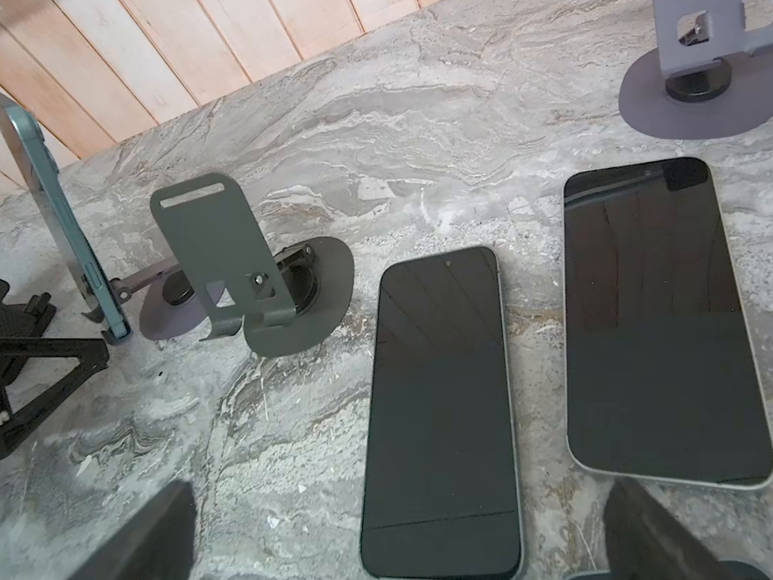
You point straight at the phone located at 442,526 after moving 0.020m to the right and 0.101m down.
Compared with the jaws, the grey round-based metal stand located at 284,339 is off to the left.
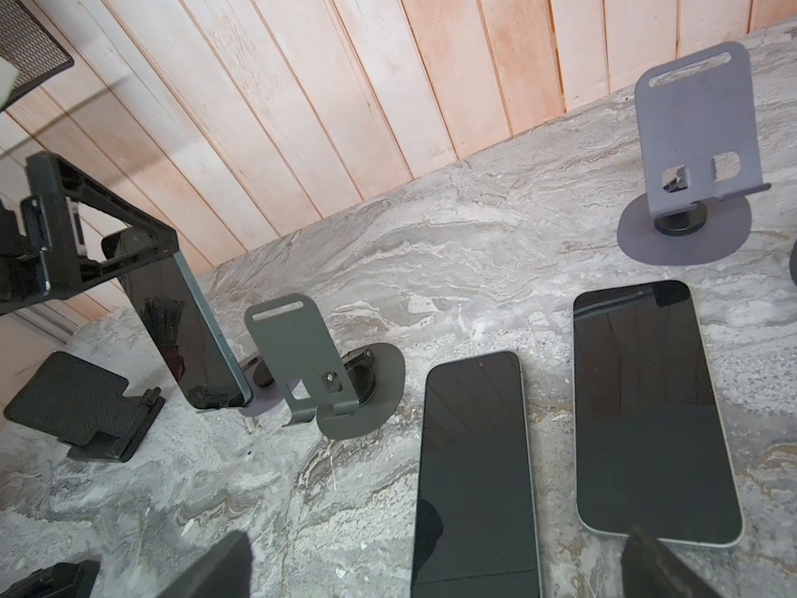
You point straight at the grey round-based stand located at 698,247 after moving 0.187m to the right and 0.015m up.
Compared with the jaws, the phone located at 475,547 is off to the right.
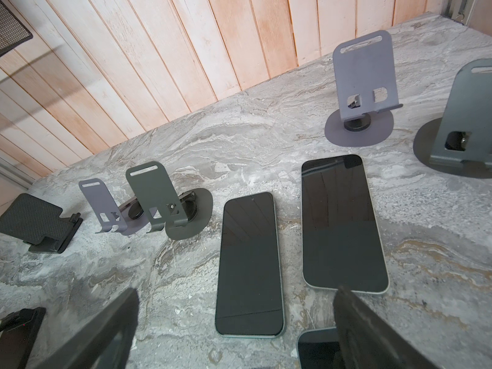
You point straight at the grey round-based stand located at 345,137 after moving 0.157m to the right and 0.008m up.
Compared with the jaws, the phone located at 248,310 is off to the right.
